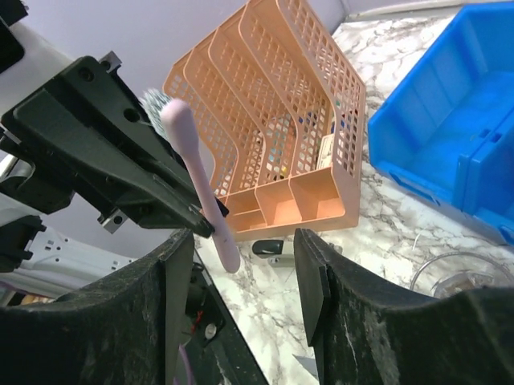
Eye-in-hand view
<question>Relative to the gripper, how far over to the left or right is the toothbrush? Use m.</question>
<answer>0.019 left</answer>
